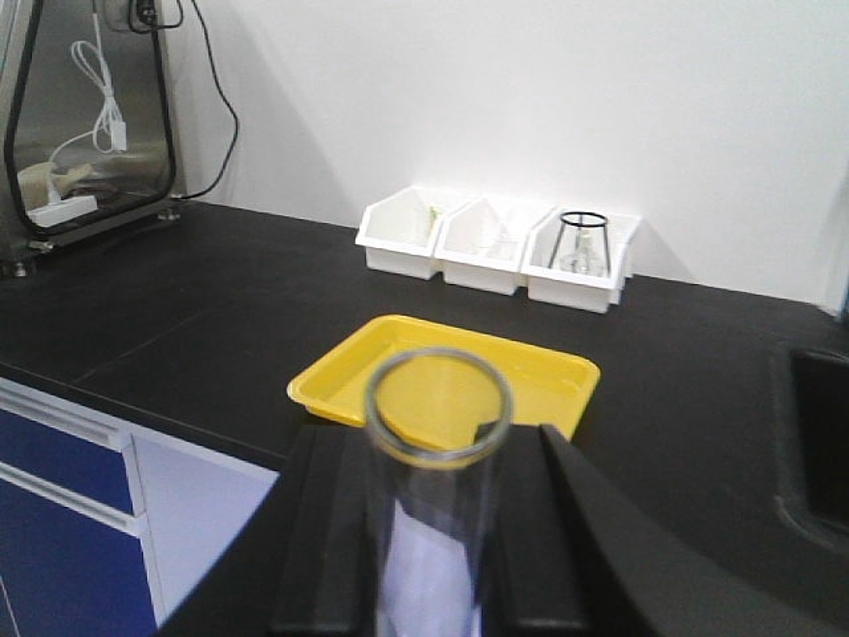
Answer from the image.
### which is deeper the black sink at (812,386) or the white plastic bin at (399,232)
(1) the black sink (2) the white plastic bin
(2) the white plastic bin

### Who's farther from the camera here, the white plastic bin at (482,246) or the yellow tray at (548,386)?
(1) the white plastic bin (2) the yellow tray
(1) the white plastic bin

